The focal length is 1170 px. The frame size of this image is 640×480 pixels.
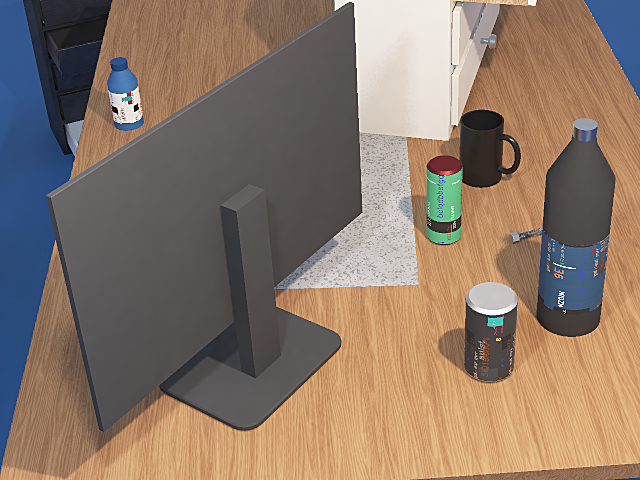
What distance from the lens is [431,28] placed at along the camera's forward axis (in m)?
1.929

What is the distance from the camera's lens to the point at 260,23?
97.49 inches

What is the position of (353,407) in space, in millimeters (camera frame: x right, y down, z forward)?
(43, 217, 1517)

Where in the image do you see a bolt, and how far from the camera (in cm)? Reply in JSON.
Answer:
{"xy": [522, 235], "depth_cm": 178.8}

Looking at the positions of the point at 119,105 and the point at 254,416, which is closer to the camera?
the point at 254,416

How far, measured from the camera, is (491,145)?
73.82 inches

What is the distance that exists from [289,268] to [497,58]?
89.0cm

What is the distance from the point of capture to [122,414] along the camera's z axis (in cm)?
138.6

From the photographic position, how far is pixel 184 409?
1531 millimetres

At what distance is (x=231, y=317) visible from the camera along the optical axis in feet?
4.962

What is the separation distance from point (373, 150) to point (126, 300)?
0.804 meters

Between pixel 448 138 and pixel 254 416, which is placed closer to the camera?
pixel 254 416

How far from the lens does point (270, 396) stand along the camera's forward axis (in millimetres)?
1528

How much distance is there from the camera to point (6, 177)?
3203 millimetres

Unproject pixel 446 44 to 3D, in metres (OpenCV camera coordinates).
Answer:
(0.210, -0.324, 1.938)

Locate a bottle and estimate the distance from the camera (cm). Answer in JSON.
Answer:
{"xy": [124, 96], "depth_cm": 209.5}

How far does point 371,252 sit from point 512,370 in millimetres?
336

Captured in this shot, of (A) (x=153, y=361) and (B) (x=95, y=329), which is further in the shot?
(A) (x=153, y=361)

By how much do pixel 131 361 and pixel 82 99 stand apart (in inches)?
76.98
